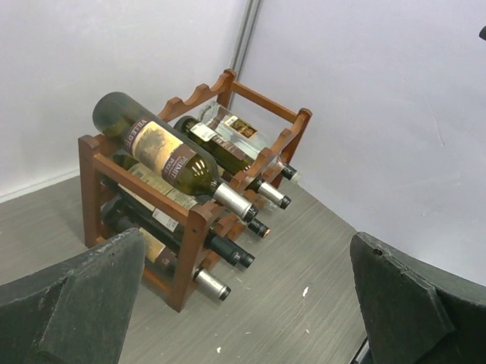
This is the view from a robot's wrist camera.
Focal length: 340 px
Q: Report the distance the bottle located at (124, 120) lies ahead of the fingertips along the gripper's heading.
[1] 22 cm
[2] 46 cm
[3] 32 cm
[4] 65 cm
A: 3
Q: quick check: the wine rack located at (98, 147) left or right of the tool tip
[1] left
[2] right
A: 1
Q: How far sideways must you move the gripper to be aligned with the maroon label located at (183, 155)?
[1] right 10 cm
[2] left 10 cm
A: 2
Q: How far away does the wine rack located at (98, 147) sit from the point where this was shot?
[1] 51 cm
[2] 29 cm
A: 1
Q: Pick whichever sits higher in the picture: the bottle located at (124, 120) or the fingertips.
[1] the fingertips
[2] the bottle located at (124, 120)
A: 2
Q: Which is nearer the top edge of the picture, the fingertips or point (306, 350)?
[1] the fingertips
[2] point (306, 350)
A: 1
